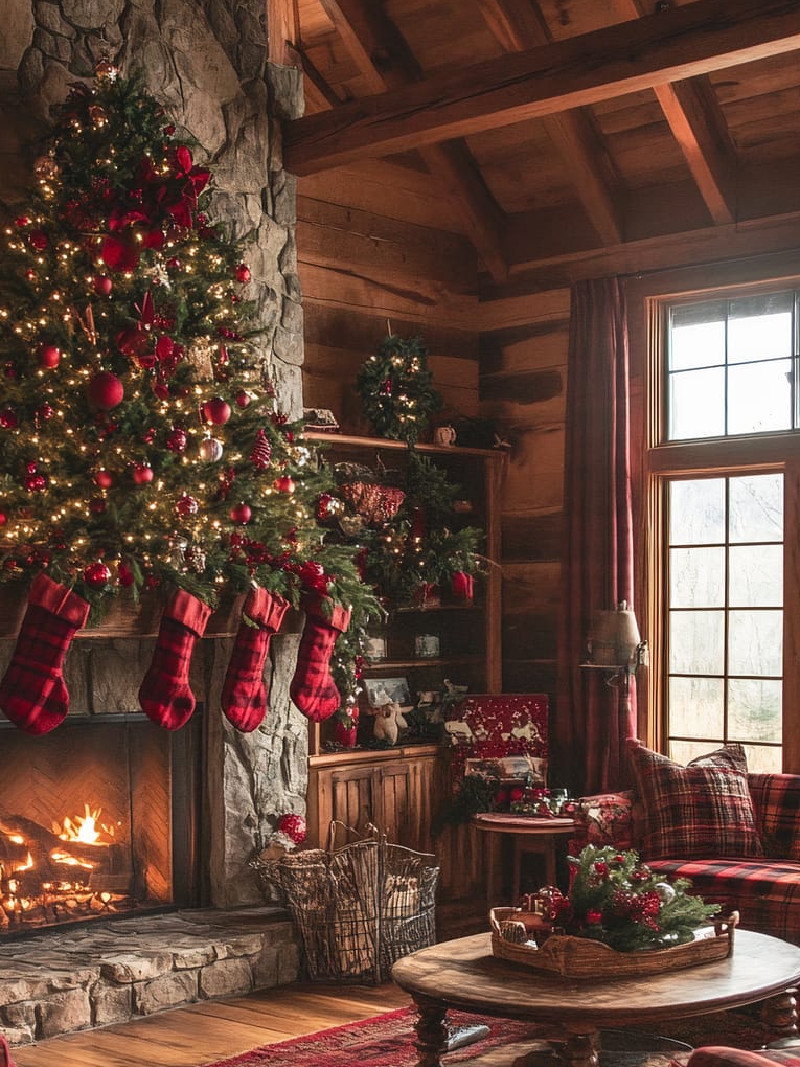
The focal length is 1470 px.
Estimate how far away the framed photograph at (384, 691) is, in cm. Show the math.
Edges: (365, 693), (409, 690)
Actual span ≈ 20.2 cm
Span in the image = √((409 - 365)² + (693 - 690)²) = 44 px
Depth = focal length · actual span / span in the image = 1470 · 20.2 / 44 = 674.9 cm
